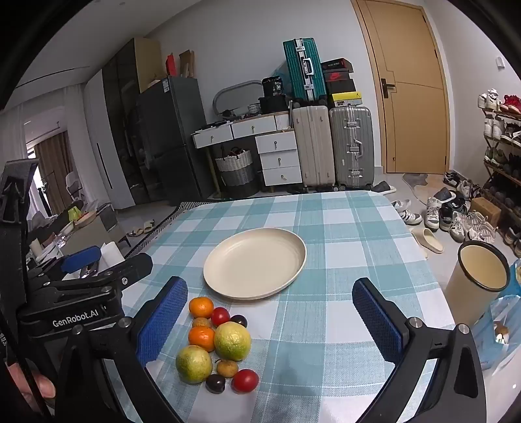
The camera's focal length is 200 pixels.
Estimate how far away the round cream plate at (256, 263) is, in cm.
34.5
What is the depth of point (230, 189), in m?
1.850
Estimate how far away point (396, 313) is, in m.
0.067
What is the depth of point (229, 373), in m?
0.175
